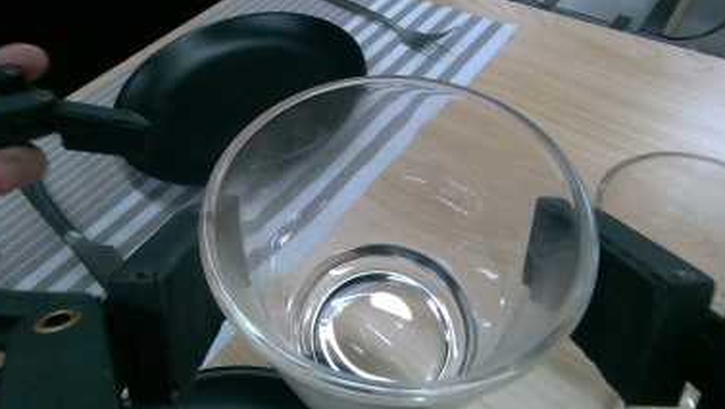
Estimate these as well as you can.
Q: Which is nearer to us in this shot, the point at (256, 37) or the point at (18, 225)?
A: the point at (18, 225)
Q: Given the point at (104, 194) and the point at (156, 73), return the one closer to the camera.
A: the point at (104, 194)
Q: Which lies at a shorter distance from the camera: the point at (304, 300) or the point at (49, 192)?
A: the point at (304, 300)
Q: If I drew a straight line from the point at (49, 192) to the point at (256, 37), how long would it be?
A: about 225 millimeters
Q: Taking depth into account, what's the distance between the point at (104, 194) and the point at (156, 73)?
A: about 124 millimeters
Q: How far does the camera sit from the point at (216, 35)?
A: about 396 millimeters
